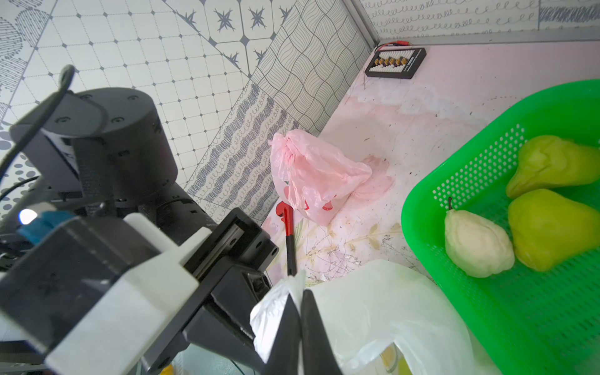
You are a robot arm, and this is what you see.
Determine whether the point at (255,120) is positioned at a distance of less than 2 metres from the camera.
Yes.
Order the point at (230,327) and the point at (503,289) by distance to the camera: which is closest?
The point at (230,327).
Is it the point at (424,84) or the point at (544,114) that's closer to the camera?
The point at (544,114).
